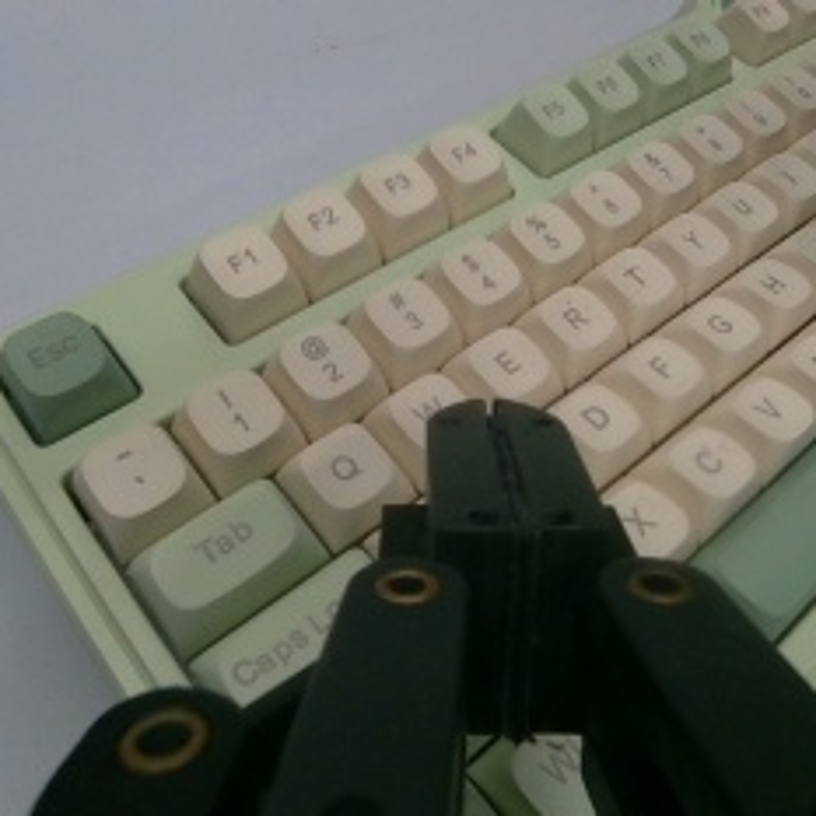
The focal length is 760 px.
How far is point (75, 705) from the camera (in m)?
0.134
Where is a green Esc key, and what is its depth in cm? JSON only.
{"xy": [61, 376], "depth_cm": 12.8}
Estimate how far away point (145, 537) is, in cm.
12.0
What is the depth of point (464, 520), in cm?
7.7
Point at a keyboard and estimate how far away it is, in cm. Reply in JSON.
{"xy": [649, 253], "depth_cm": 16.2}
